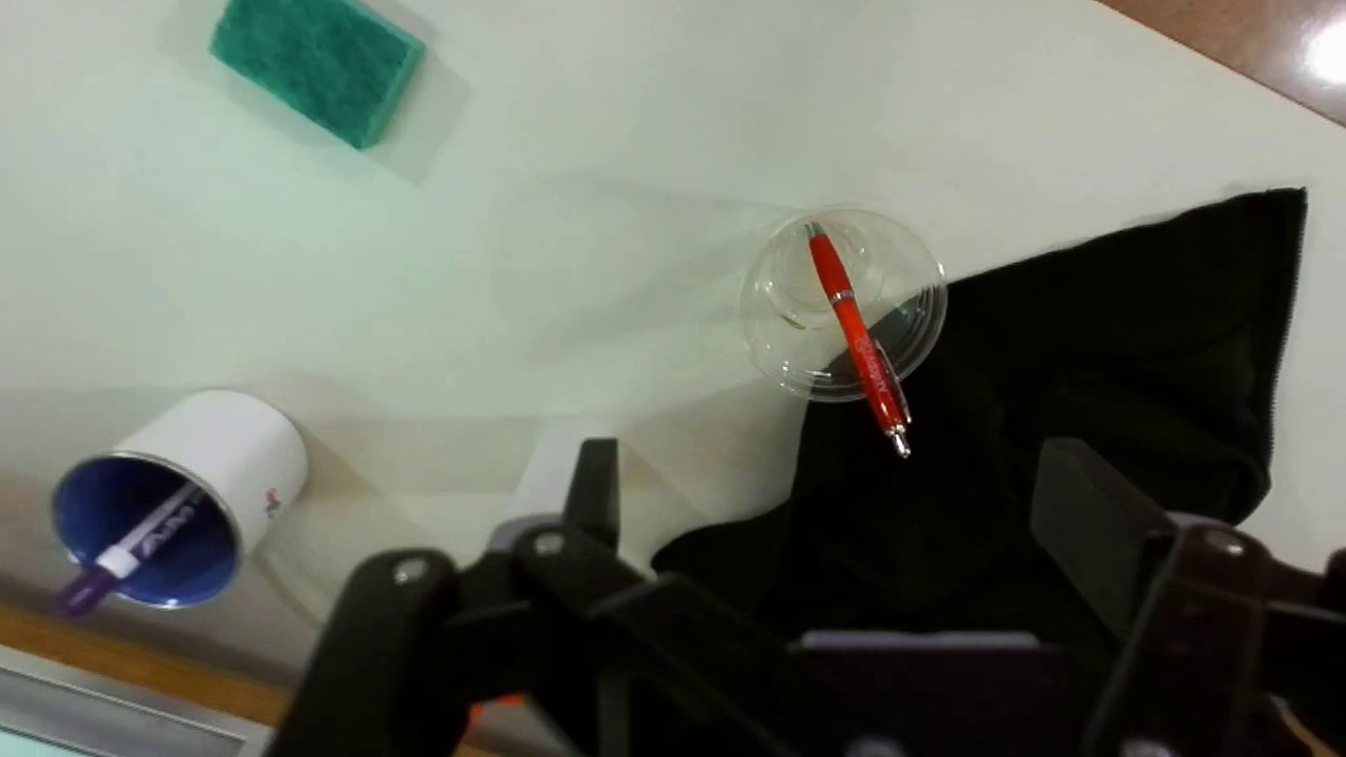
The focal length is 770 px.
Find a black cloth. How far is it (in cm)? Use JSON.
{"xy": [1072, 364], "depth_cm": 42.5}
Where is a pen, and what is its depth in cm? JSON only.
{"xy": [853, 326], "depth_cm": 39.0}
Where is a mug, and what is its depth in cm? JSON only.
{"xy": [245, 451], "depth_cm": 43.2}
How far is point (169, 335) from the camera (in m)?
0.452
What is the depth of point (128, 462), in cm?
41.1
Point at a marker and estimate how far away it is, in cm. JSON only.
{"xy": [148, 546], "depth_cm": 39.8}
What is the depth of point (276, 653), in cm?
55.8
